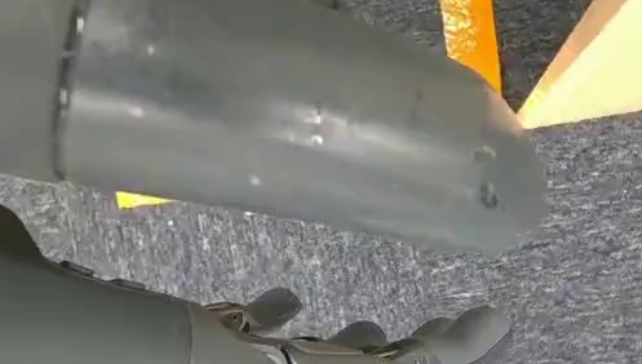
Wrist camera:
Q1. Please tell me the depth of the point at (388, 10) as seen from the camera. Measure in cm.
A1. Its depth is about 70.5 centimeters.

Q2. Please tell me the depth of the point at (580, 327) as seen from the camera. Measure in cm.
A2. Its depth is about 65.8 centimeters.

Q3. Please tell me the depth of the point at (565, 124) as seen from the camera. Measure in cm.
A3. Its depth is about 65.8 centimeters.

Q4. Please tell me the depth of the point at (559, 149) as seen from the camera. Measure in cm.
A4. Its depth is about 65.9 centimeters.

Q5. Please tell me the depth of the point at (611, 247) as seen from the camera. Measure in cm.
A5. Its depth is about 64.6 centimeters.

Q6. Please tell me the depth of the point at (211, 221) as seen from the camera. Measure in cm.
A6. Its depth is about 78.3 centimeters.

